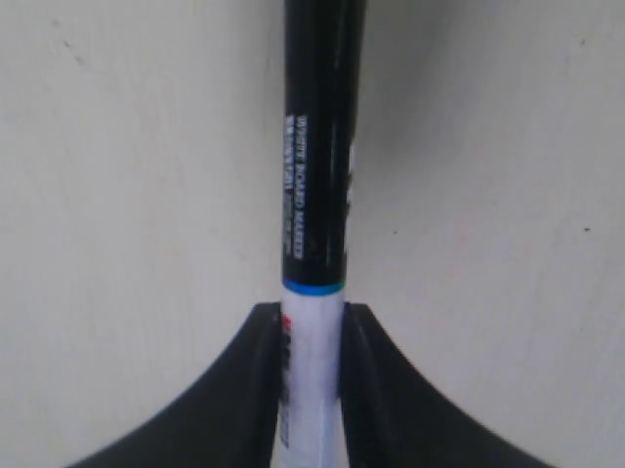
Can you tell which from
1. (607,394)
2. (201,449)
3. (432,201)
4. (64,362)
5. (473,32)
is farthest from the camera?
(64,362)

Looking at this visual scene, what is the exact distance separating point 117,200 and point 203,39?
2.66 inches

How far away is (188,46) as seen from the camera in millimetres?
136

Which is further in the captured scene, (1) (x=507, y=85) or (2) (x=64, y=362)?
(2) (x=64, y=362)

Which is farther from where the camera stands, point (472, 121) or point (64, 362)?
point (64, 362)

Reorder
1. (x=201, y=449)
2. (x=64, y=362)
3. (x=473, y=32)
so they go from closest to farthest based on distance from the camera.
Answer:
(x=201, y=449) < (x=473, y=32) < (x=64, y=362)

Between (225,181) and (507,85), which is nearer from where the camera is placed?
(507,85)

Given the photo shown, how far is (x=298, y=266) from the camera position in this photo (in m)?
0.098

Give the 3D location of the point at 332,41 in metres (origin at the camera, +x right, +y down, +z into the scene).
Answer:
(0.004, -0.030, 0.085)

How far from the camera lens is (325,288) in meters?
0.098

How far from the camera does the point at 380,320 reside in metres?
0.173

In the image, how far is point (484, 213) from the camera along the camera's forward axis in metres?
0.144

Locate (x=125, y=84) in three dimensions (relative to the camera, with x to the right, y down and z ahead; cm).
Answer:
(-5.6, -3.9, 14.6)

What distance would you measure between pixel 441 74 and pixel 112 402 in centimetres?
20.8

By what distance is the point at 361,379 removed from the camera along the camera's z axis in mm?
86

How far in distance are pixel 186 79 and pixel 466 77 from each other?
0.078 meters

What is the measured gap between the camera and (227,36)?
13.3cm

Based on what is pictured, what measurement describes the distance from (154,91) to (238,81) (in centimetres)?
2.7

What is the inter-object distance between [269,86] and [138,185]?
0.198 feet

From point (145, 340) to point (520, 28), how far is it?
179mm

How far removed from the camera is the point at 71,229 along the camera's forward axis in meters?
0.180

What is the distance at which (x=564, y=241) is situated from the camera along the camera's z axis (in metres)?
0.143

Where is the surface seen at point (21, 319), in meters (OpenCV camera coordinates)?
(-0.126, 0.047, 0.212)
